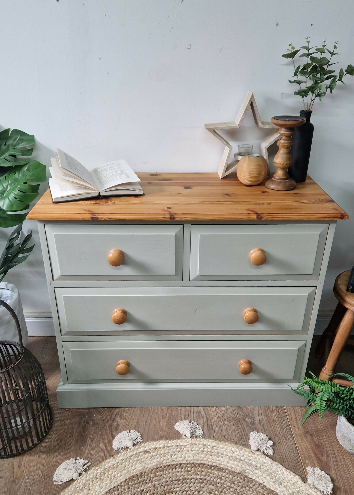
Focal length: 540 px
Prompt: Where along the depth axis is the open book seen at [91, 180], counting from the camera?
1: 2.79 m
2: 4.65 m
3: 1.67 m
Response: 3

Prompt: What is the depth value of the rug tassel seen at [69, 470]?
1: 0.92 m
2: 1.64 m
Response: 2

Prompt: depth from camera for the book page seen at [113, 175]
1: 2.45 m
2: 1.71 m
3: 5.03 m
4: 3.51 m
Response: 2

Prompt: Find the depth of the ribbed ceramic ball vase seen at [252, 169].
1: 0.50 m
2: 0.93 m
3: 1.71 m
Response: 3

